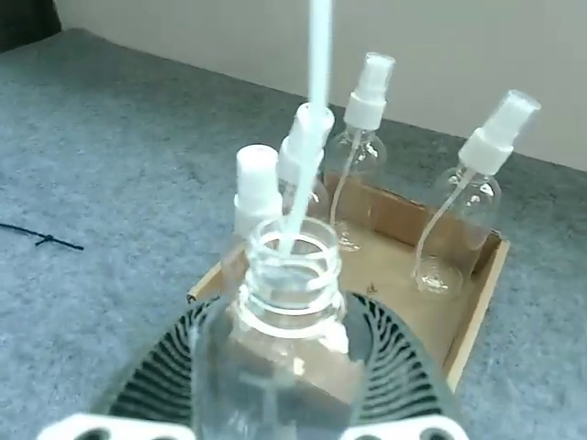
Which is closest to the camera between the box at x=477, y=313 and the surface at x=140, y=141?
the box at x=477, y=313
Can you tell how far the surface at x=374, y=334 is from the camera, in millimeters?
97 mm
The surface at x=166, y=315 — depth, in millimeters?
281 mm
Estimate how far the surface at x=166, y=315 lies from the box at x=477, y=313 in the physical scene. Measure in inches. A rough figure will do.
8 in
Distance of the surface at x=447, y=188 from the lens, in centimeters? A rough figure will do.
25 cm
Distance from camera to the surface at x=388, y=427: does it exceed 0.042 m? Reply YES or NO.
YES
